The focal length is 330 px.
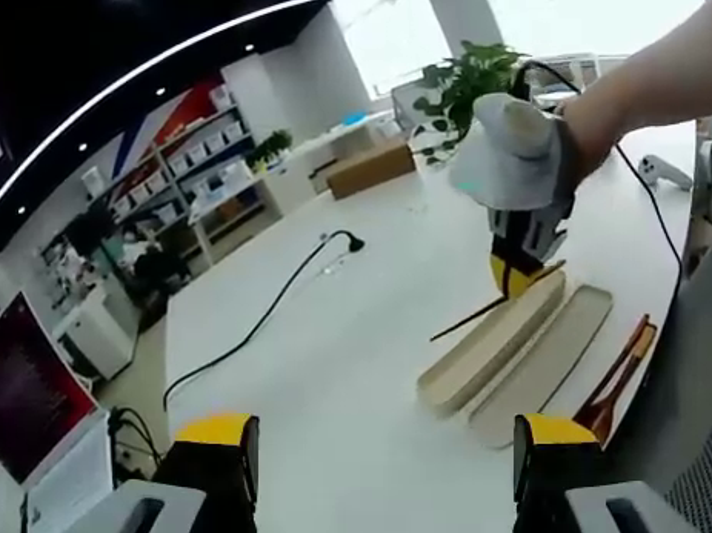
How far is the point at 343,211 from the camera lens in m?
0.983

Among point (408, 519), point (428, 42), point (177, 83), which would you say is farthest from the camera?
point (177, 83)

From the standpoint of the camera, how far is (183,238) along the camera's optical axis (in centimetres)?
449.9

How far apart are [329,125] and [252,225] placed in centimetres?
198.7

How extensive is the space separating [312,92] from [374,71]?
163.5 centimetres

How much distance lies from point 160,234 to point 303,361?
492.8cm

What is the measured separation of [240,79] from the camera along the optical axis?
4.390 metres

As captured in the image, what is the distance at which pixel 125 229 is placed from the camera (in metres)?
4.181

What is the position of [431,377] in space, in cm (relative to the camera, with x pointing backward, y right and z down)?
(-34.2, 8.2, 12.4)

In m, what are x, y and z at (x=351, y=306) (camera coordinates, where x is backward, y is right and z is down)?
(-0.556, -0.009, 0.068)

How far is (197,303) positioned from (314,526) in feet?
2.615

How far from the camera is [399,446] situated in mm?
305

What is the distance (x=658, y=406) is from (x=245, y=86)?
562.3 centimetres

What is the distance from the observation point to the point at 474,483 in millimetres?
235

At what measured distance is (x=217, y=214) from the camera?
4399mm

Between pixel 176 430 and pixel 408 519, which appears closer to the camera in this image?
pixel 408 519

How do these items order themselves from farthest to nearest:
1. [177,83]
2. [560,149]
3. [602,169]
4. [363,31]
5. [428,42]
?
[177,83] > [363,31] > [428,42] > [602,169] > [560,149]

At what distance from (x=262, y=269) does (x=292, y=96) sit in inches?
189.92

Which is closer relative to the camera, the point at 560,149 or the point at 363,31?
the point at 560,149

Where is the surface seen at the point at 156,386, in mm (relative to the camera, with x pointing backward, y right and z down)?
(-2109, -1626, 927)

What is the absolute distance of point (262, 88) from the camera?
178.70 inches

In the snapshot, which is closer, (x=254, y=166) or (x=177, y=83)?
(x=254, y=166)

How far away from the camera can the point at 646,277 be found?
0.994ft
